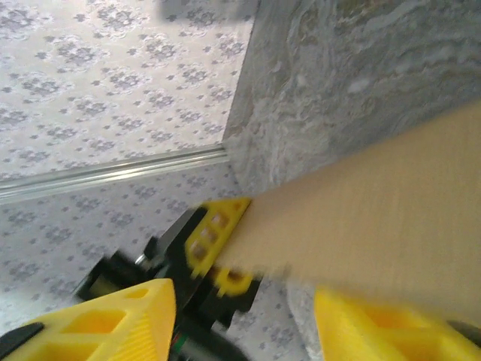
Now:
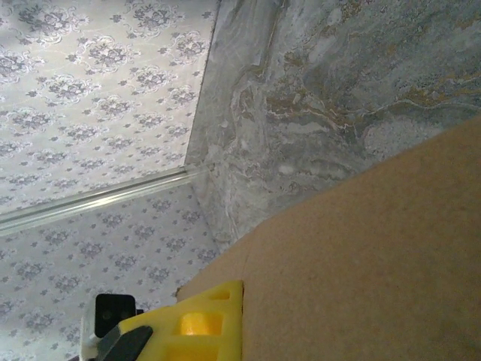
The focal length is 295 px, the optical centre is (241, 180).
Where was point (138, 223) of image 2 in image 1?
[171, 197]
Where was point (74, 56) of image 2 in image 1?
out of view
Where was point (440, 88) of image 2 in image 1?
out of view
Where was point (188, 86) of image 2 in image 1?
[236, 37]
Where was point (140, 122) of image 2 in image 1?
[183, 75]
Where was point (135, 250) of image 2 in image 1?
[167, 224]
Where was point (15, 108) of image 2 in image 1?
[61, 35]
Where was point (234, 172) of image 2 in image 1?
[284, 122]
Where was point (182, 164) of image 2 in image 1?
[220, 140]
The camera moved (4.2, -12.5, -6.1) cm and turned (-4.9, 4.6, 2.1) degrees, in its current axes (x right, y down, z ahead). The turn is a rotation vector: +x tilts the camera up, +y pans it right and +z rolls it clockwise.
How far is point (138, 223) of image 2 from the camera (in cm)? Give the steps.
In image 1: (171, 197)
Lens distortion: small
With the camera's turn undone = (171, 197) rotated by (4.9, -4.6, -2.1) degrees = (146, 175)
Parallax in y = 175 − 223 = -48 px
Pixels from centre = 175 − 180 = -5 px
Depth = (focal length × move down − pixels from centre × move ahead) / parallax = (295 × (-12.5) − (-5) × (-6.1)) / (-48) = (-3687.5 − 30.5) / (-48) = -3718 / (-48) = 77.5 cm
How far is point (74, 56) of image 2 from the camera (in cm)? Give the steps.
In image 1: out of view, so can't triangulate
Estimated depth ≈ 40.6 cm
